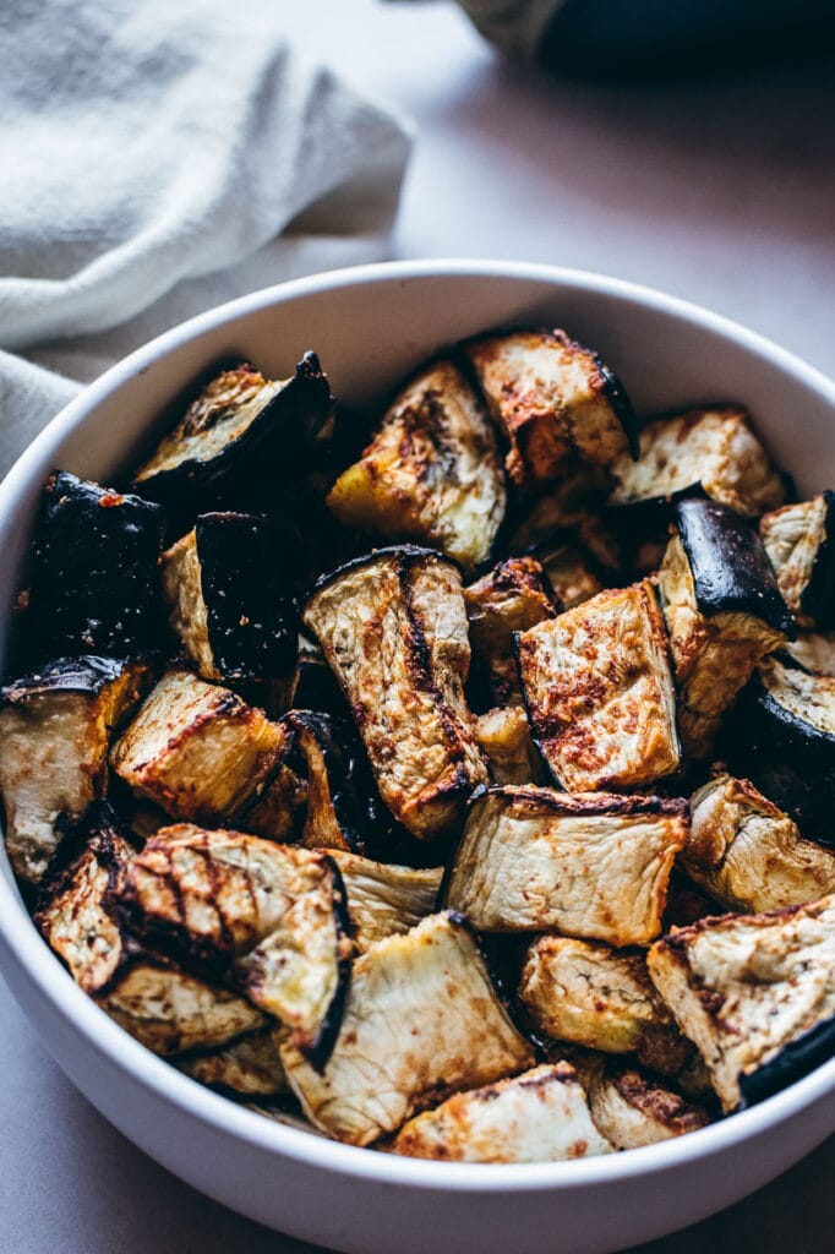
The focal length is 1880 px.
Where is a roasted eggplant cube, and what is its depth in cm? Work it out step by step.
Position in the image: (404, 679)
Edge pixels: (374, 554), (441, 834)
Span in pixels = √((441 - 374)² + (834 - 554)²) = 288 px
True span ≈ 4.6 cm
Distance = focal length · true span / span in pixels = 1880 · 4.6 / 288 = 30.0 cm
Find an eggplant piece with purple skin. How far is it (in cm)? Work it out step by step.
Position in the image: (238, 598)
Edge pixels: (217, 513), (284, 707)
Span in pixels = √((284 - 217)² + (707 - 513)²) = 205 px
True span ≈ 3.2 cm
Distance = focal length · true span / span in pixels = 1880 · 3.2 / 205 = 29.3 cm
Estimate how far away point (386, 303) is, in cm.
33.5
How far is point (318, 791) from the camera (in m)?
0.288
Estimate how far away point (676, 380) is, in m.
0.345
